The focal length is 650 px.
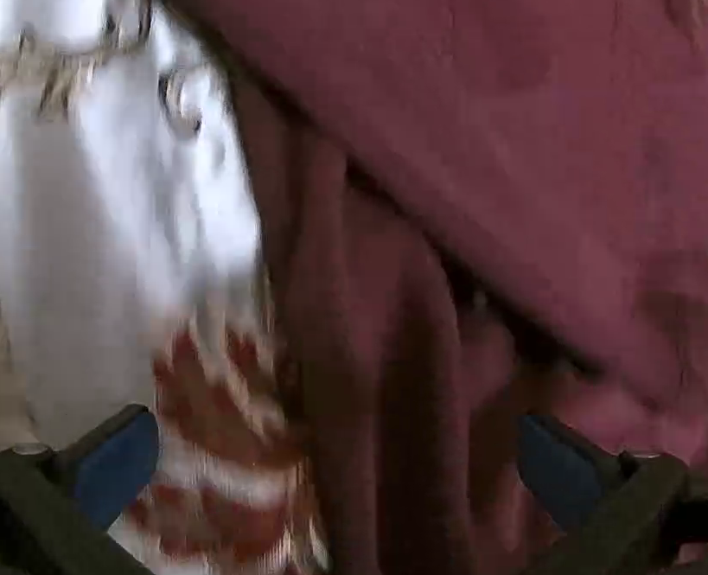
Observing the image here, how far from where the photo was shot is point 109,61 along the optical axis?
0.19 metres

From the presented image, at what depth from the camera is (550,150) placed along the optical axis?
12.15 inches

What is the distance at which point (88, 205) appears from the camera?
0.17 meters

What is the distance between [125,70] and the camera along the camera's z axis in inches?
7.69

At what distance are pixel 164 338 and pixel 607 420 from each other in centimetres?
17.1

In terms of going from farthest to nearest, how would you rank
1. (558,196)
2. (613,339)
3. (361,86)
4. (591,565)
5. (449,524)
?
(558,196)
(613,339)
(361,86)
(449,524)
(591,565)

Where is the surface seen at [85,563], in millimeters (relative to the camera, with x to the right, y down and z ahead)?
(-31, 33, 67)

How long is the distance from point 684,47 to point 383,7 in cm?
28.4

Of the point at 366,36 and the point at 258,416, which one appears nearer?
the point at 258,416

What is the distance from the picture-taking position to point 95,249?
16.6 cm

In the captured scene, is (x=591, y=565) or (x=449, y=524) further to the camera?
(x=449, y=524)

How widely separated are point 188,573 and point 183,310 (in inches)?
2.80

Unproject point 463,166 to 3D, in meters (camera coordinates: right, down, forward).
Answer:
(0.044, -0.048, 0.253)

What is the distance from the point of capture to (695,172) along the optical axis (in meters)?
0.39

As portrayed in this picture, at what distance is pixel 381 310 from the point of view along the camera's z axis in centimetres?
20.8

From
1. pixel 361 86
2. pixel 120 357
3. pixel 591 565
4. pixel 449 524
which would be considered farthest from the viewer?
pixel 361 86

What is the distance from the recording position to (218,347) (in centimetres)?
17.8

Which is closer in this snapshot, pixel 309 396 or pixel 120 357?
pixel 120 357

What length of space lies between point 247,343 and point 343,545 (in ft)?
0.21

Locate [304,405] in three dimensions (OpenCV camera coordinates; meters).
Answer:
(-0.014, 0.034, 0.184)

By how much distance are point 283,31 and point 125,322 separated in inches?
4.96

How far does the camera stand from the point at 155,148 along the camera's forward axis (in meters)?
0.20

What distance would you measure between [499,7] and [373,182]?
15.1 centimetres
